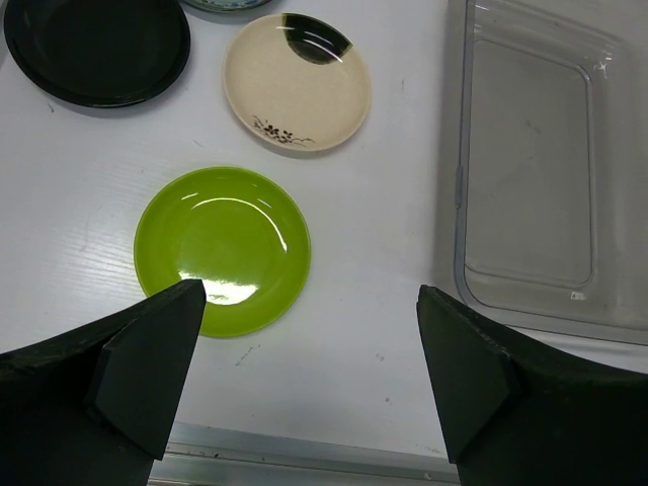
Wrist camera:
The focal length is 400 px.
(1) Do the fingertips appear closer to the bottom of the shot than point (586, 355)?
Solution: No
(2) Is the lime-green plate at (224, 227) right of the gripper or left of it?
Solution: Left
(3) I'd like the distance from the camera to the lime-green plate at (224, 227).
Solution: 36.3 cm
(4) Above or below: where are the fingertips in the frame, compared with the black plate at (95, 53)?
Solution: Below
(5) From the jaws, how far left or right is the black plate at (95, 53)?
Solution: 20.5 cm left
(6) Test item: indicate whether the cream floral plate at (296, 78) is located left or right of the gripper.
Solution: Left
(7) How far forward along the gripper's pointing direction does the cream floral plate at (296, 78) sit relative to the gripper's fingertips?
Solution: 31.0 cm
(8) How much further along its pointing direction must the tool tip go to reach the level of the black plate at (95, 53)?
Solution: 28.1 cm
